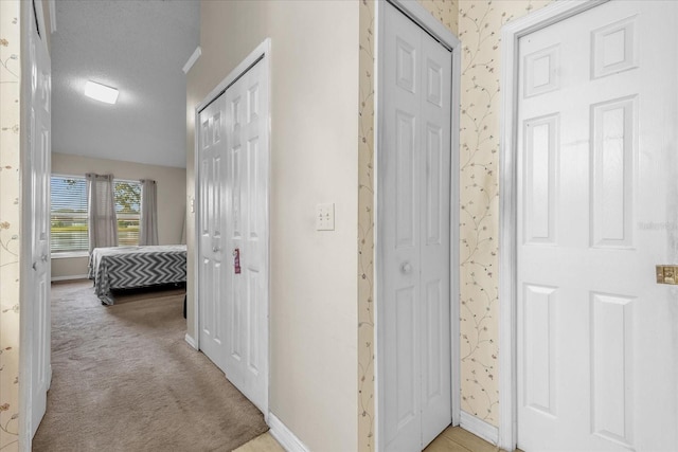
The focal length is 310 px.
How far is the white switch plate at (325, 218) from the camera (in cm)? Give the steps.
Opposite edges: (325, 202), (325, 230)
Real span ≈ 11.8 cm
Apparent span = 230 − 202 = 28 px
Depth = focal length × real span / apparent span = 310 × 11.8 / 28 = 130.6 cm
